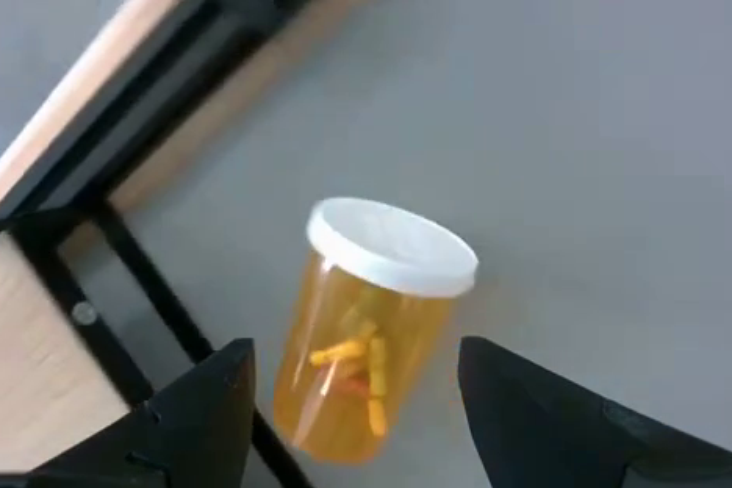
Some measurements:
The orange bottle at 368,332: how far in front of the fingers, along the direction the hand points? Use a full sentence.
For the fingertips to be even with the orange bottle at 368,332, the arm must advance 0.6 in.

